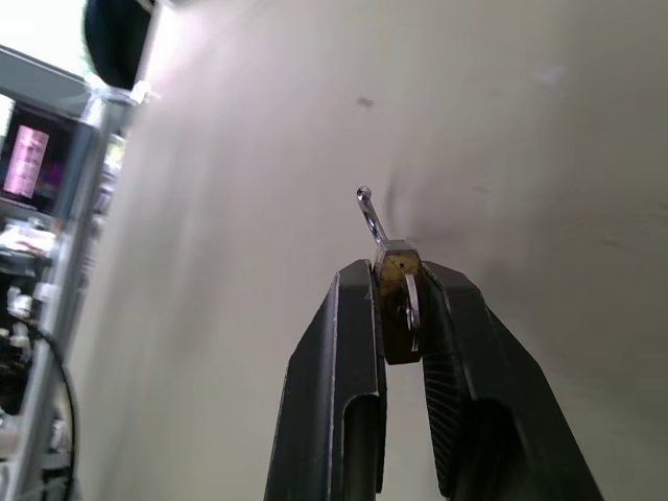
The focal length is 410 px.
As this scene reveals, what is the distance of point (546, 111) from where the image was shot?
0.096 metres

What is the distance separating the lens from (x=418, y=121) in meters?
0.126

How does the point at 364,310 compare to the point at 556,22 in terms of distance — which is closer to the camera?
the point at 364,310

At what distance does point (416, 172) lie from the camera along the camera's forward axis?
4.83 inches

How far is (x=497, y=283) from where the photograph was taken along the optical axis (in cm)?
9.5

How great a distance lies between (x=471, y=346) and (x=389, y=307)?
0.086ft

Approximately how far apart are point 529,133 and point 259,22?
0.202 meters

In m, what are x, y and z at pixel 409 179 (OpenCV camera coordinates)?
(0.024, -0.021, 0.124)

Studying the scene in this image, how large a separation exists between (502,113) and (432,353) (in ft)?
0.215

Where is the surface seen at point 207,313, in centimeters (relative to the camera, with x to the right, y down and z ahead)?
(-6.4, 3.4, 21.7)

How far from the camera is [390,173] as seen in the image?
13.1 centimetres

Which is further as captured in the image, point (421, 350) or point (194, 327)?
point (194, 327)

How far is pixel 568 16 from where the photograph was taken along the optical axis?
0.315ft

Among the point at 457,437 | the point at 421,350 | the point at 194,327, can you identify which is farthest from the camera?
the point at 194,327

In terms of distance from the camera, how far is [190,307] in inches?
9.28

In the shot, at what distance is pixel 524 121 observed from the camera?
9.9 cm

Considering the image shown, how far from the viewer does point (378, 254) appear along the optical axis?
104 millimetres

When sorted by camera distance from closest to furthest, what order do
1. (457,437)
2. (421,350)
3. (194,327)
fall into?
(457,437) → (421,350) → (194,327)

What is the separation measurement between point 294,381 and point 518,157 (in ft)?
0.244

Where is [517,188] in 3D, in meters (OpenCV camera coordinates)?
(0.045, -0.014, 0.097)

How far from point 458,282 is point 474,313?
0.033 ft

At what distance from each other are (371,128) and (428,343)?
0.087 m

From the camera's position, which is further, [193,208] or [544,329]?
[193,208]
